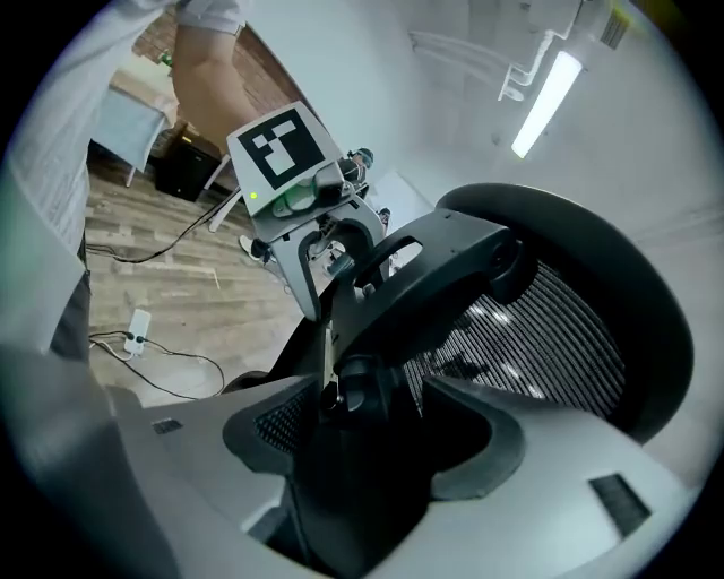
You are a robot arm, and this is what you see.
Compared with the spot at (229, 266), is the spot at (277, 302) closer to the camera? Reply YES or NO.
NO.

Compared with the spot at (286, 323), is the spot at (257, 197) closer to the camera? Reply YES or NO.
YES.

Compared with the spot at (209, 244), is the spot at (255, 204) closer to the camera? Reply YES or NO.
YES.

Tell me how far into the scene the spot at (321, 163) sits, measured from the camera. (in cm) Round it. Spell it out.
Twelve centimetres.

Compute the norm of the vector from the spot at (277, 302) to the spot at (257, 197). (in cm) Round it. Spell it out.
Two hundred twenty-two centimetres.

Calculate the distance from the spot at (255, 204) to the spot at (229, 266). (in cm) Round it. Spell it out.
Two hundred fifteen centimetres.

